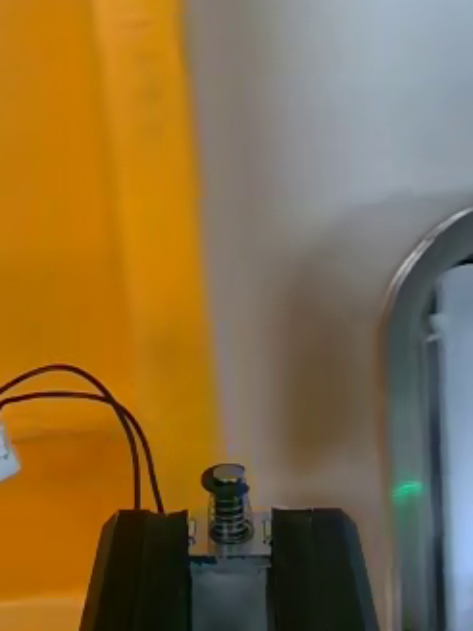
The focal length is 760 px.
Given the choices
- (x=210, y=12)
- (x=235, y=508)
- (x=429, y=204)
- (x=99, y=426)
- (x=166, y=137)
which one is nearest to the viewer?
(x=235, y=508)

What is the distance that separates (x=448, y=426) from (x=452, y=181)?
8.0cm

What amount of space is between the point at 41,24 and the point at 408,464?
161mm

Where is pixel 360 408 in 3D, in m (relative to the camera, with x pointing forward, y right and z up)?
(0.251, 0.040, -0.029)

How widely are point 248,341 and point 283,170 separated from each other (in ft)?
0.180

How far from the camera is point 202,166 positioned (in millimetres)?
218

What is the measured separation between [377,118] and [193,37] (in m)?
0.058

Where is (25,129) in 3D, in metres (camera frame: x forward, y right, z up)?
(0.208, -0.059, 0.052)

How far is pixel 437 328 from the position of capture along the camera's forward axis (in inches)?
9.34

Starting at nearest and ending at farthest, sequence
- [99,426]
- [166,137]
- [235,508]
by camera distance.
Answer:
[235,508], [166,137], [99,426]

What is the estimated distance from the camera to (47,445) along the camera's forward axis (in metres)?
0.245

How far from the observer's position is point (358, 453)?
257mm

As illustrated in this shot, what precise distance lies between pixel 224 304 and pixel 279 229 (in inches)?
1.14

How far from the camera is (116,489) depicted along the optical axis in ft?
0.736

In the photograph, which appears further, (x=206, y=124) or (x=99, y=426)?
(x=99, y=426)

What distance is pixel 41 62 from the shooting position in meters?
0.201

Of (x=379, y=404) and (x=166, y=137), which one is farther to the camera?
(x=379, y=404)

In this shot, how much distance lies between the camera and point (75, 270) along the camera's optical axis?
225 mm

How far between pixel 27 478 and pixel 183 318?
0.095m

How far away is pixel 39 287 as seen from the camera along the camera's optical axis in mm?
227

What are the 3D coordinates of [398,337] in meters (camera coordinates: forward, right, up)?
(0.208, 0.044, -0.005)

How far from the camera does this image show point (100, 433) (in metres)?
0.247

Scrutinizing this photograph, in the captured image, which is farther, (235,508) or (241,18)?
(241,18)
